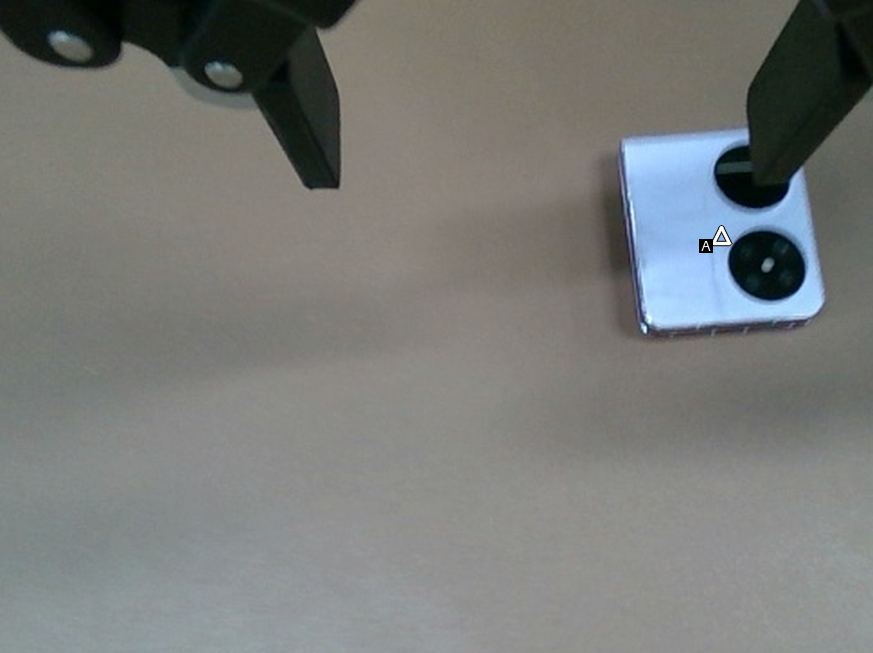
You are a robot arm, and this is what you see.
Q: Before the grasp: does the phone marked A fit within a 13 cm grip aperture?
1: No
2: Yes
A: 2: Yes
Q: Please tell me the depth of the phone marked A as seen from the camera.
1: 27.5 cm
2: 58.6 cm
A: 1: 27.5 cm
